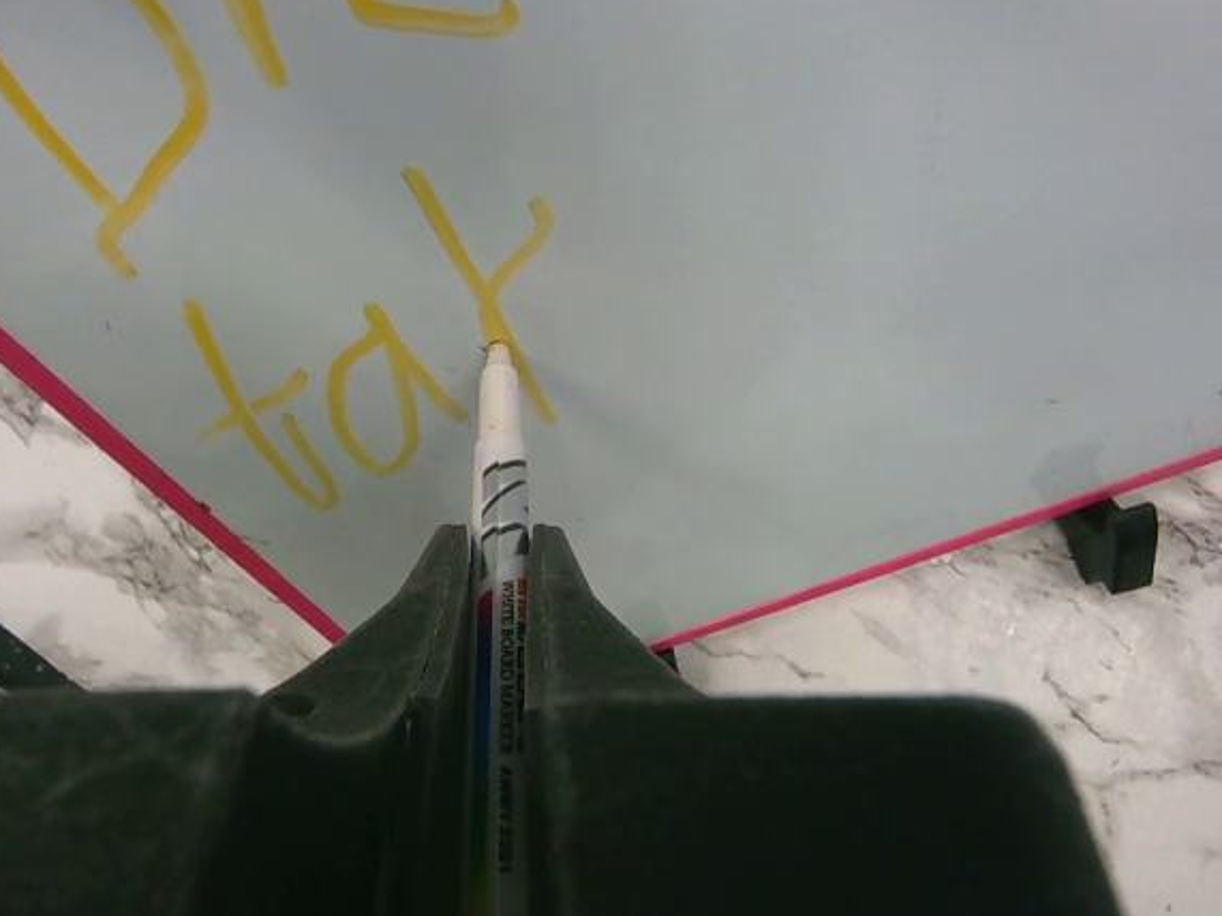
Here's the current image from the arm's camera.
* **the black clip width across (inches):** 1.0
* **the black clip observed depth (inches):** 9.9
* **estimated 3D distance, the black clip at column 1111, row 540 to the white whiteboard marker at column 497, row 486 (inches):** 8.2
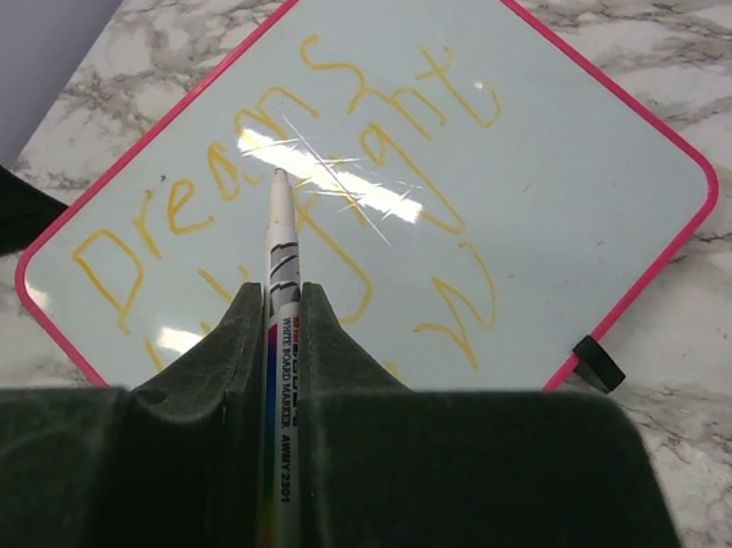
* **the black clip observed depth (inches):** 11.6
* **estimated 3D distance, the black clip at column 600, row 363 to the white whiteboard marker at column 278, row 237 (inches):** 9.2
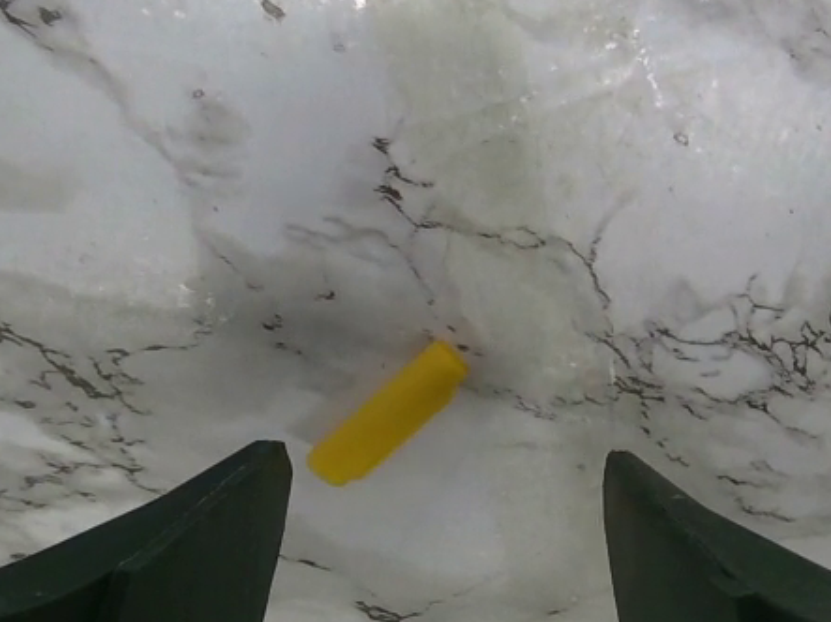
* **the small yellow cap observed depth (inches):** 6.8
